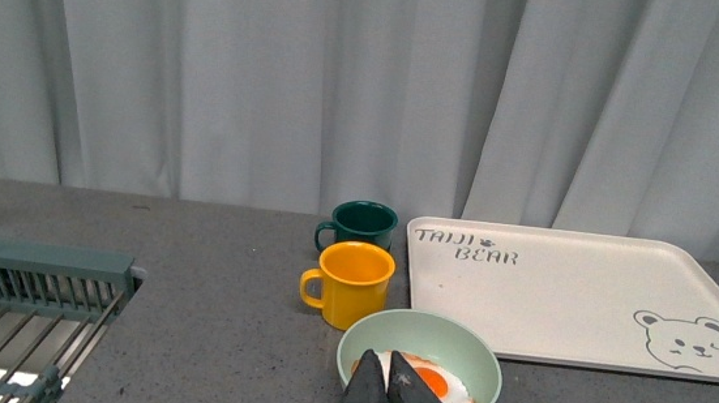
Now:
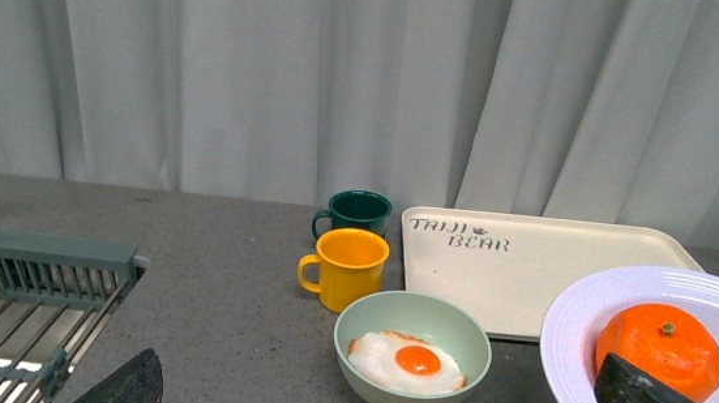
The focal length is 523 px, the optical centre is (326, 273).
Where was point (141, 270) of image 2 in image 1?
[138, 281]
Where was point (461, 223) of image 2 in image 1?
[468, 235]
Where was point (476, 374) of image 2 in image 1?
[486, 401]
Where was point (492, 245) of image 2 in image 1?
[500, 258]
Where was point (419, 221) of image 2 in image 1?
[425, 231]
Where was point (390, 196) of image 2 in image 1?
[396, 205]
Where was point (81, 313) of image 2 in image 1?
[77, 324]
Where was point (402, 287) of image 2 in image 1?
[407, 303]
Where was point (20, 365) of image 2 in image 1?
[13, 378]
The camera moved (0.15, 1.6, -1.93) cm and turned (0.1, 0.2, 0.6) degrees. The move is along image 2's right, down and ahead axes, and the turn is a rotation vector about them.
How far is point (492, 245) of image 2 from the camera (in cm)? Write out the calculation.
Match in image 1: (500, 258)
Lens distortion: small
Corrected for the turn = (500, 258) rotated by (-0.1, -0.2, -0.6) degrees = (498, 257)
Shift in y = 257 - 245 = 12 px
Pixels from centre = 257 - 273 = -16 px
Depth = (focal length * move down - pixels from centre * move ahead) / shift = (523 * 1.6 - (-16) * (-1.93)) / 12 = (836.8 - 30.88) / 12 = 805.92 / 12 = 67.2 cm
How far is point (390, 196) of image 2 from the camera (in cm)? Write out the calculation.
Match in image 1: (396, 205)
Lens distortion: small
Corrected for the turn = (396, 205) rotated by (-0.1, -0.2, -0.6) degrees = (393, 205)
Shift in y = 205 - 196 = 9 px, too small to triangulate
Depth ≈ 73.7 cm
